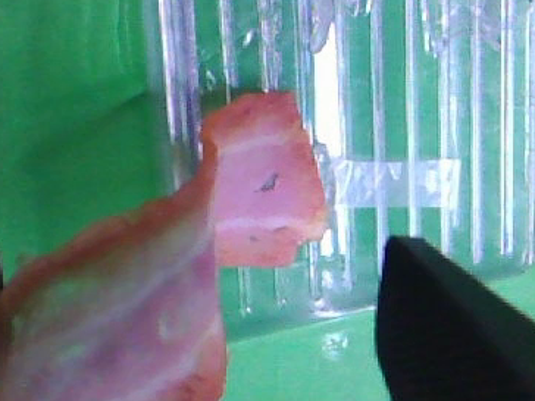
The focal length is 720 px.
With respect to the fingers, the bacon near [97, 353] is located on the left.
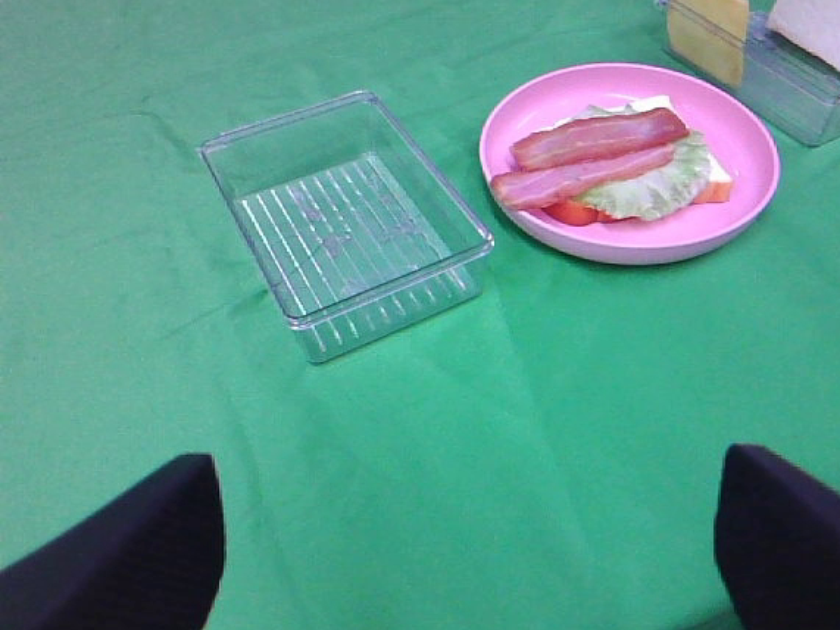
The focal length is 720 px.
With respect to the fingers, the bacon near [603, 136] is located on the right.
